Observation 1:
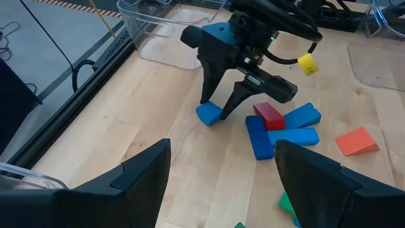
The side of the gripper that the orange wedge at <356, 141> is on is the right.
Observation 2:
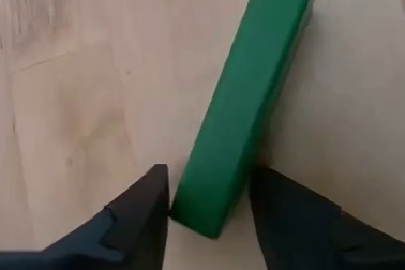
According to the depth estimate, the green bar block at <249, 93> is 8.6 cm from the camera.
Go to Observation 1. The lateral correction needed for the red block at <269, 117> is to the right.
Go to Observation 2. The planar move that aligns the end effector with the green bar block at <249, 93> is 0.7 cm to the right and 3.3 cm up.
